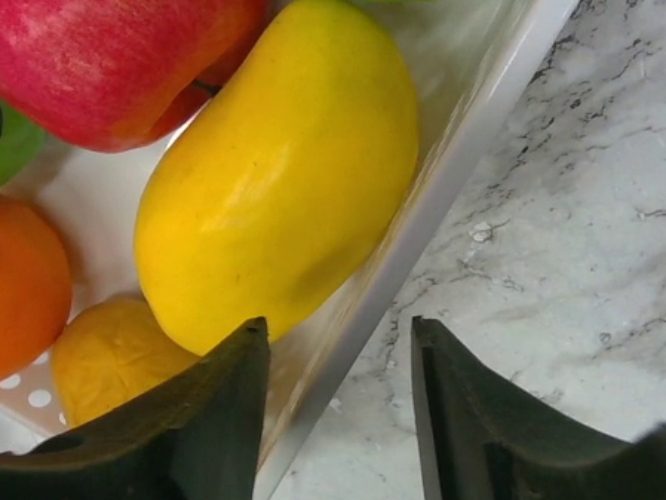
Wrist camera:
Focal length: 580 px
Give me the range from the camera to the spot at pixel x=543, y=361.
~8.1 inches

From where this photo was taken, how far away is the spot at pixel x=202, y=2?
~5.1 inches

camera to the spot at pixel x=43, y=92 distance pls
~5.2 inches

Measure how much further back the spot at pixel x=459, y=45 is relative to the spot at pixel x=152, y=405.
~3.0 inches

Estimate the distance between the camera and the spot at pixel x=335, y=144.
~5.5 inches

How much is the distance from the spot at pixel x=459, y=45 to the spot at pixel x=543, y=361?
~4.5 inches

